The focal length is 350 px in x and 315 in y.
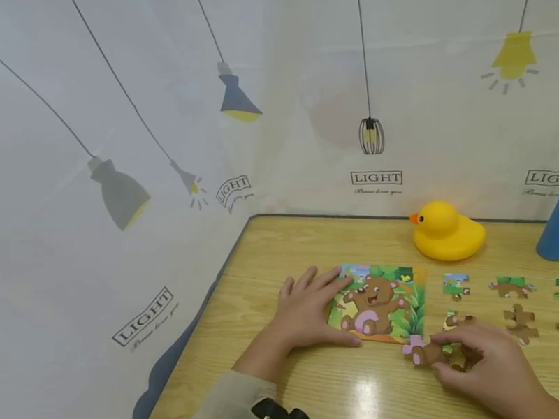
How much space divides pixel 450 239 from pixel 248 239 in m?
0.396

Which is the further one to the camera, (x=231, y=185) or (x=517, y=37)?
(x=231, y=185)

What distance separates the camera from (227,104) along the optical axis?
0.577 metres

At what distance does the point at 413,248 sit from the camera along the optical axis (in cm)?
58.9

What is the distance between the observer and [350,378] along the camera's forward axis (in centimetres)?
46.8

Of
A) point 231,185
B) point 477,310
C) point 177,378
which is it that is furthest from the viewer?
point 231,185

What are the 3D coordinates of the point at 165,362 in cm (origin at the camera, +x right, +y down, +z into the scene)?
(-16.8, 25.7, 55.8)

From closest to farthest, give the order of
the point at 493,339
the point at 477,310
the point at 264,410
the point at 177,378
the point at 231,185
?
1. the point at 493,339
2. the point at 264,410
3. the point at 477,310
4. the point at 177,378
5. the point at 231,185

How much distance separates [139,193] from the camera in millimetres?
450

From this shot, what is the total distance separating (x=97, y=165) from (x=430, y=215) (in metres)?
0.458

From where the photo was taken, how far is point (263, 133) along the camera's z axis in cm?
60.7

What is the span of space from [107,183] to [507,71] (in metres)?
0.503

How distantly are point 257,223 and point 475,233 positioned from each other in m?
0.433

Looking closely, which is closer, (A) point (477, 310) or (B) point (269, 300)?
(A) point (477, 310)

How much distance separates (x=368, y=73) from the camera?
48.6 centimetres

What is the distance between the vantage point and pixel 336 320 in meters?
0.535

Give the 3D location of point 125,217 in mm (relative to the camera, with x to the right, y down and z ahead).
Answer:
(-169, 11, 435)

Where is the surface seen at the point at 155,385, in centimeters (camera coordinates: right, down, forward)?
(-17.5, 28.3, 53.4)

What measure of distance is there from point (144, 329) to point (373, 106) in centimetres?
47.7

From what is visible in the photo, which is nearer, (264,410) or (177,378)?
(264,410)

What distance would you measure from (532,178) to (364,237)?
0.306m

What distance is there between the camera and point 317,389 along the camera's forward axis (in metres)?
0.471

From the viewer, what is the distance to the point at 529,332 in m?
0.434
